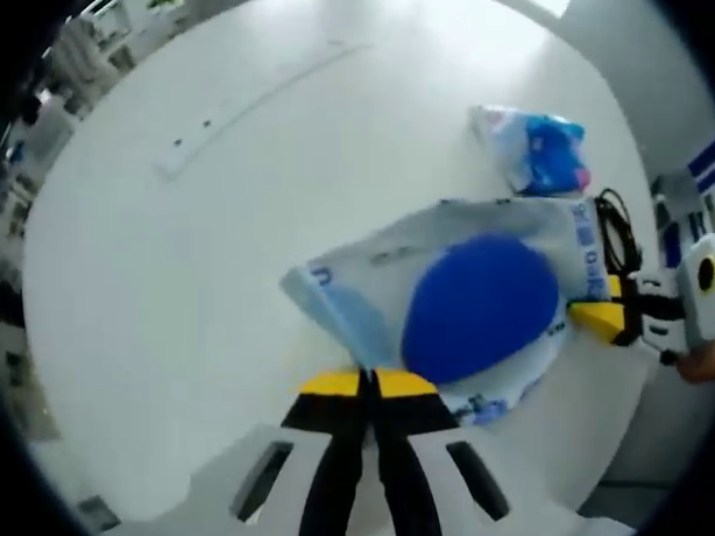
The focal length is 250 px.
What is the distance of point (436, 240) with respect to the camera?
0.423 ft

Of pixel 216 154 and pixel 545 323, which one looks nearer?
pixel 545 323

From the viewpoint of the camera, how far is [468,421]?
109 mm

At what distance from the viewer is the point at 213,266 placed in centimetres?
14.5

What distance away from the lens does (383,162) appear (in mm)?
169

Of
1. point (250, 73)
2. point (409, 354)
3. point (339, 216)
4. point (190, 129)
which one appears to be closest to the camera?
point (409, 354)

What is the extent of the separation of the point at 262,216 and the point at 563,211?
203 millimetres

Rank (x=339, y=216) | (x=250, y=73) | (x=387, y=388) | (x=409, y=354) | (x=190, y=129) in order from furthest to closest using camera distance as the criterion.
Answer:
(x=250, y=73)
(x=190, y=129)
(x=339, y=216)
(x=409, y=354)
(x=387, y=388)

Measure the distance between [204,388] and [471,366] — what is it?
162 mm

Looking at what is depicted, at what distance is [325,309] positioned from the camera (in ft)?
0.368

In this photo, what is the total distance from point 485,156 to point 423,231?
11.5 cm

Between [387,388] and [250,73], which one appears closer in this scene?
[387,388]

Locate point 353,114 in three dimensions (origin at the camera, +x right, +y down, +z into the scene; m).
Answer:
(-0.004, -0.130, 0.182)

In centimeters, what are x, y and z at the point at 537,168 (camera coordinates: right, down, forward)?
(15.6, -8.6, 16.0)

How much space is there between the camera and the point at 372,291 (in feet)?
0.392

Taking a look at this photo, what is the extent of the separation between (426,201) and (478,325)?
9.1cm

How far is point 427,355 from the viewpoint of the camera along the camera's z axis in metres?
0.115

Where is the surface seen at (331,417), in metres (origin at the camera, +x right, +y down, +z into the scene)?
(-0.009, 0.051, 0.073)

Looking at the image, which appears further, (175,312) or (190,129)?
(190,129)

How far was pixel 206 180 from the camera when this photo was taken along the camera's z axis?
6.37 inches

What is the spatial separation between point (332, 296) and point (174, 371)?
129 millimetres

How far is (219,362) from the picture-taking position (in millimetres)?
129

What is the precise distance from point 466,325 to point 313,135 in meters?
0.172
